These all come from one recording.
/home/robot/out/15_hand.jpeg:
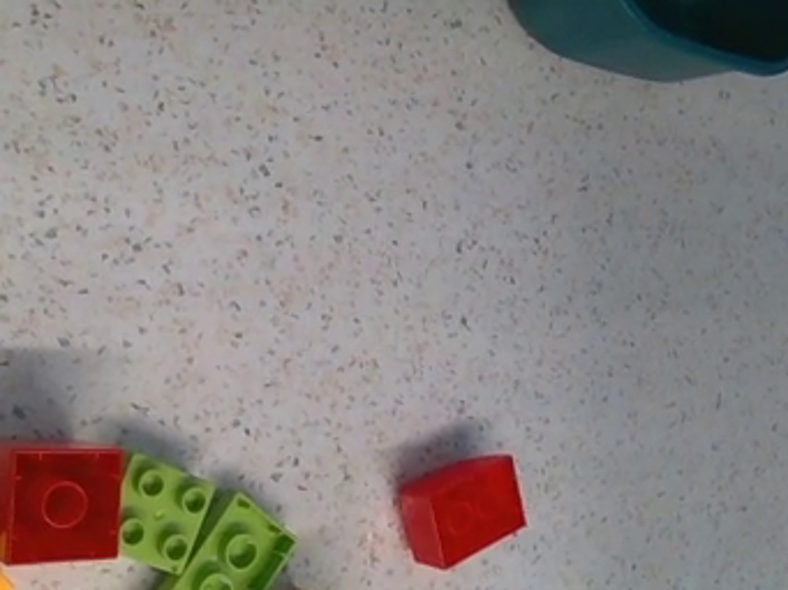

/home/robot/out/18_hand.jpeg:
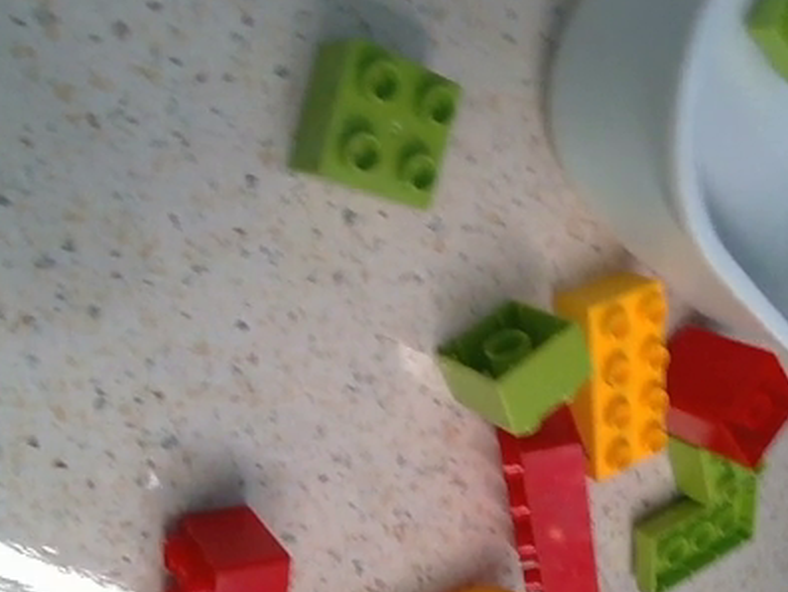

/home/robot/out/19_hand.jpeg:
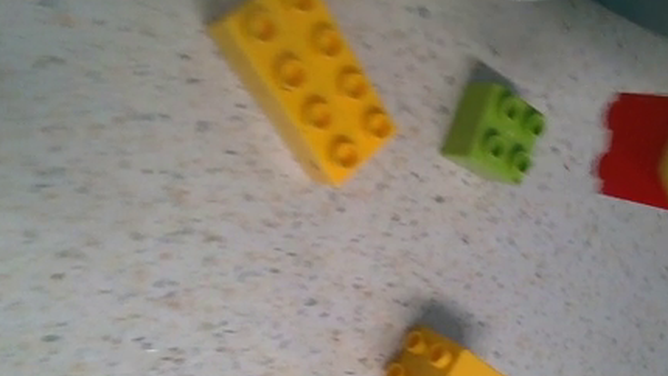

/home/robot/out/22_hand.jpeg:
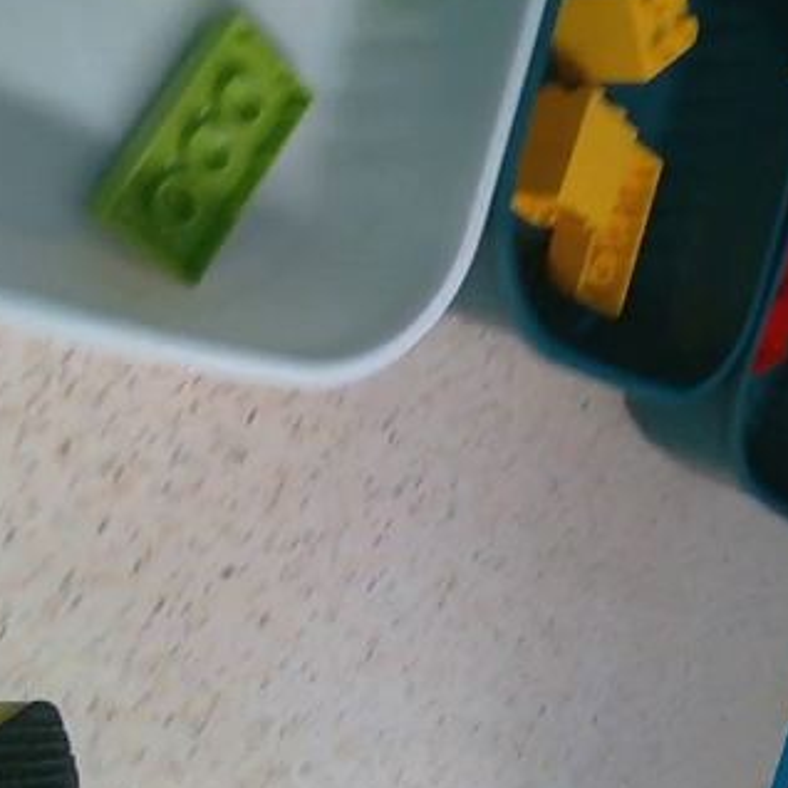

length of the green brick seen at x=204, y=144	6.5 centimetres
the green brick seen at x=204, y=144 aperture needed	3.2 centimetres
